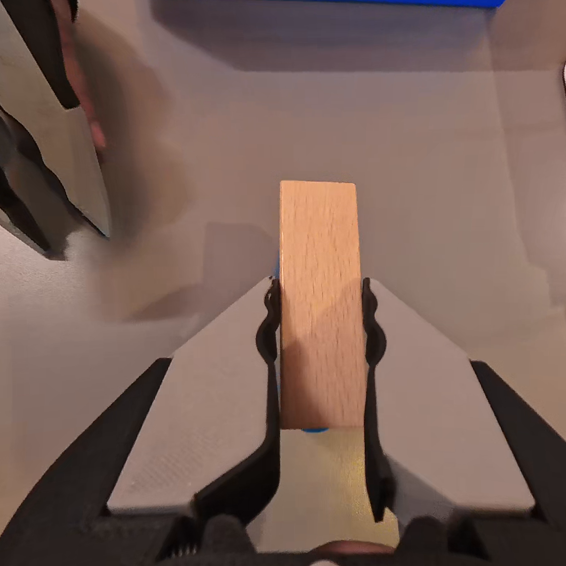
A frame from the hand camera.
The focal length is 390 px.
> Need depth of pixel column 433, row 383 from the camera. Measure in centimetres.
8.2 cm, roughly.
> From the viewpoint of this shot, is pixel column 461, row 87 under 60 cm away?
yes
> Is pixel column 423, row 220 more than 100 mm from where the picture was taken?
yes
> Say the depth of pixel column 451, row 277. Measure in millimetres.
Depth: 257 mm.
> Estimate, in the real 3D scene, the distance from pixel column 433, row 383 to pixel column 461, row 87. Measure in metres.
About 0.297 m, straight-line.
